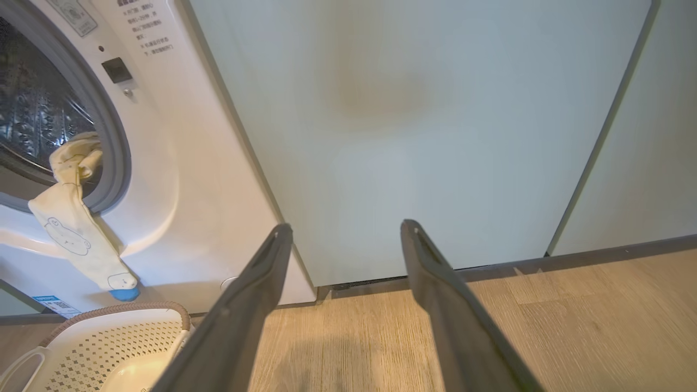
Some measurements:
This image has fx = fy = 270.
[request] 40 cm — is the washing machine seen at [179, 164] closer than that to the camera? (Y/N)
[reply] Y
[request] How much more depth does the basket seen at [98, 337] have than the clothes seen at [76, 233]?
[reply] 8.4 cm.
[request] How far does the spot at [350, 111] lie from the point of view of this shot?
[reply] 27.7 cm or so.
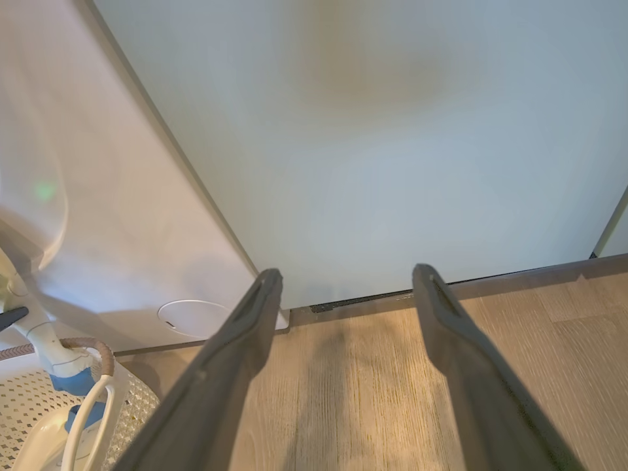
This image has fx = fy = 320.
[request] 51 cm — is the spot at [160, 96] closer than that to the camera? (Y/N)
[reply] Y
[request] How much more depth does the washing machine seen at [94, 195] have than the pale teal cabinet panel seen at [389, 130]?
[reply] 5.4 cm.
[request] How far does the spot at [212, 159] lie from the point of view of this shot?
[reply] 27.2 cm or so.
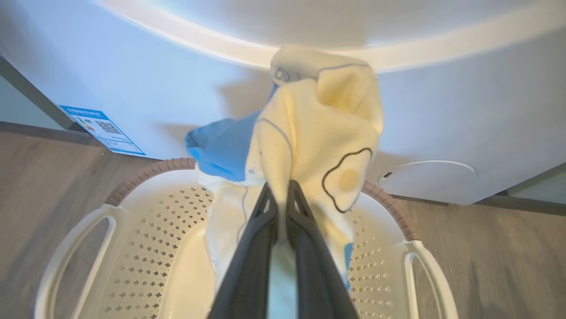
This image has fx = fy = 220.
[request] 10 cm — is the washer seen at [132, 75] closer than that to the camera? (Y/N)
[reply] N
[request] How much more depth does the spot at [507, 266] have than the spot at [394, 301]?
[reply] 11.8 cm.
[request] How far does the spot at [215, 104] lie from the point of view of this shot?
[reply] 21.3 cm or so.
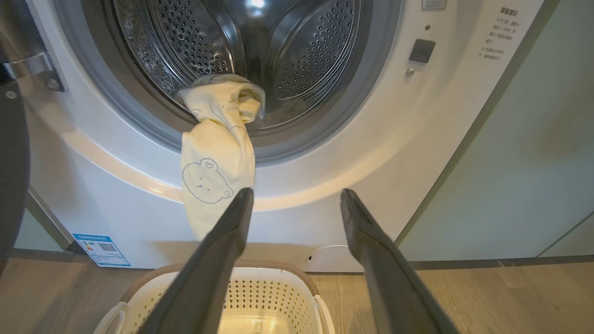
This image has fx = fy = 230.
[request] 93 cm — is the basket seen at [268, 297] closer than that to the camera? (Y/N)
[reply] Y
[request] How much more depth does the spot at [235, 287] have than the spot at [292, 122]?
[reply] 7.9 cm.
[request] How far does the clothes seen at [217, 158] lie from the point of view of this shot?
[reply] 29.7 cm or so.
